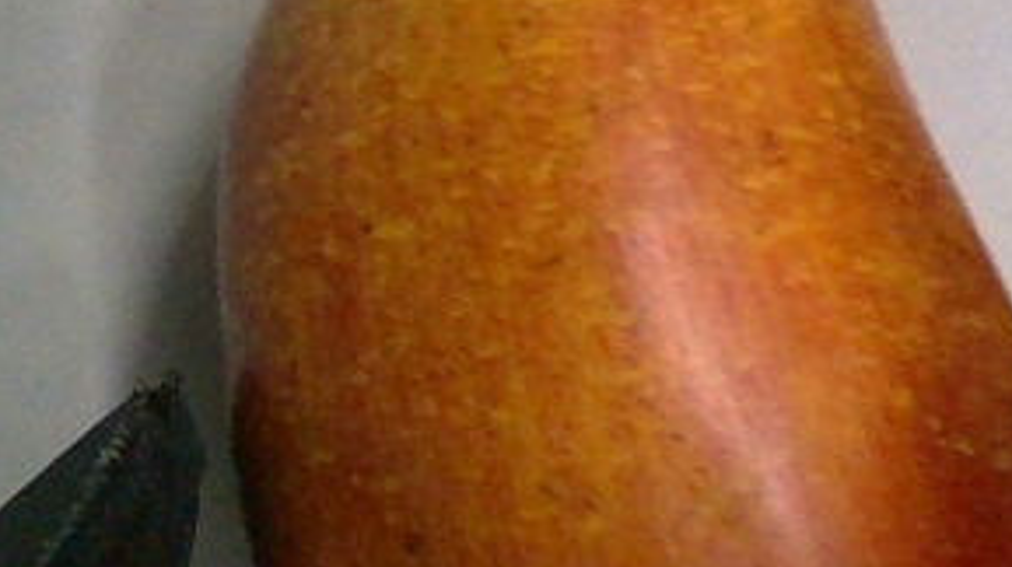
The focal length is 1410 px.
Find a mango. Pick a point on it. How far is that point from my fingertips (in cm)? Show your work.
Where the fingertips would meet: at (766, 443), depth ≈ 10.0 cm
Mango: at (646, 411), depth ≈ 8.5 cm
Ahead = object depth − fingertip depth = 8.5 − 10.0 = -1.5 cm
Right of the fingertips ≈ -0.9 cm
Down from the fingertips ≈ -0.5 cm
Distance = √(ahead² + right² + down²) = √((-1.5)² + (-0.9)² + (-0.5)²) = 1.8 cm
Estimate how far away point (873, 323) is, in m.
0.092
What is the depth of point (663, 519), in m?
0.083
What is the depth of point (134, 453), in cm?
8.9
